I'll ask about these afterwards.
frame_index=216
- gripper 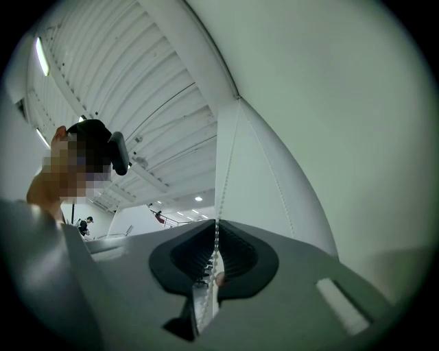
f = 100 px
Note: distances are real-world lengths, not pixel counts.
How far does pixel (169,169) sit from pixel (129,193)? approx 2.34 m
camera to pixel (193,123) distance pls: About 1.29 m from the camera.
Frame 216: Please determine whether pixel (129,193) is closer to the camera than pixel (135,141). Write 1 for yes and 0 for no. 0
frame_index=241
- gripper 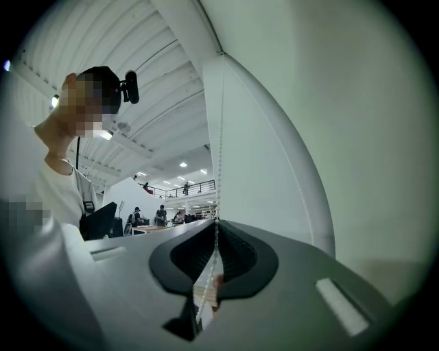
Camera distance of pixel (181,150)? Somewhere near 2.00 m.
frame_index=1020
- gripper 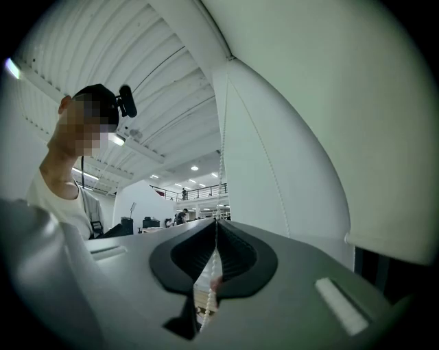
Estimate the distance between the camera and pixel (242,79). Approximately 0.38 m.
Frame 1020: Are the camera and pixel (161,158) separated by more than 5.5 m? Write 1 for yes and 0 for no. 0
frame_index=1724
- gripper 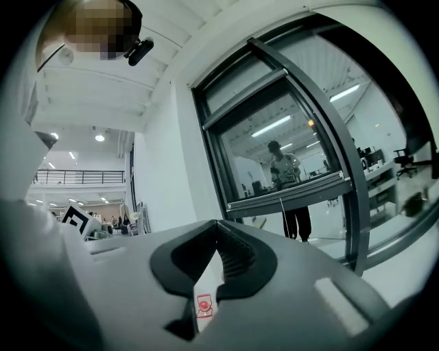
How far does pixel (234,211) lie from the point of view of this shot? Roughly 0.68 m from the viewpoint.
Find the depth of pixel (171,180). It's roughly 0.79 m from the lens.
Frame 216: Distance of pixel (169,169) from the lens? It's about 1.93 m away.
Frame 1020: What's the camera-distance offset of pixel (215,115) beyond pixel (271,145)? 1.28 m, approximately.
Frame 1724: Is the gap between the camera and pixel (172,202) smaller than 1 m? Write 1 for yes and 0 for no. 1
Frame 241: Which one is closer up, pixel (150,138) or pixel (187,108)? Pretty sure it's pixel (187,108).
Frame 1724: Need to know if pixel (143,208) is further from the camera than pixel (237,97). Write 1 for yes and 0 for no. 1
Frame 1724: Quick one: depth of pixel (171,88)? Its depth is about 0.94 m.
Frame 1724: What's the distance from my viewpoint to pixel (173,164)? Estimated at 0.77 m.
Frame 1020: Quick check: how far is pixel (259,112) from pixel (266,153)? Best guess: 0.15 m.
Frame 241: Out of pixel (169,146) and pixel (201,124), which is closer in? The closer one is pixel (201,124).
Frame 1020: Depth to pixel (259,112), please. It's 0.28 m away.
